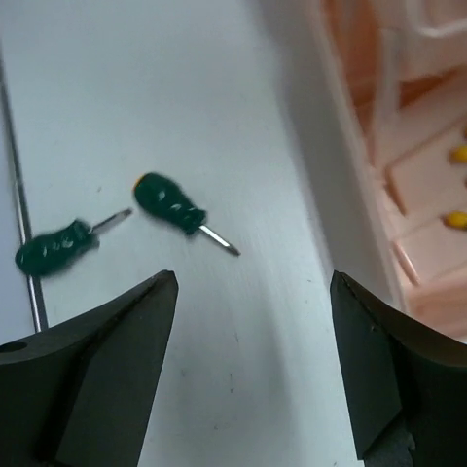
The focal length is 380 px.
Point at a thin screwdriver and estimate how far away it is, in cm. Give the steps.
Location: (51, 252)
Endpoints: (68, 224), (81, 255)
Size in pixels = √((81 - 68)² + (255 - 224)²) = 34 px
Physical size ≈ 2.7 cm
Distance from the camera = focal length × physical size / size in pixels = 380 × 2.7 / 34 = 30.2 cm
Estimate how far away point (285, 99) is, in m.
0.32
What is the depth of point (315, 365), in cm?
30.3
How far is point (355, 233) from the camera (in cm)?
30.9
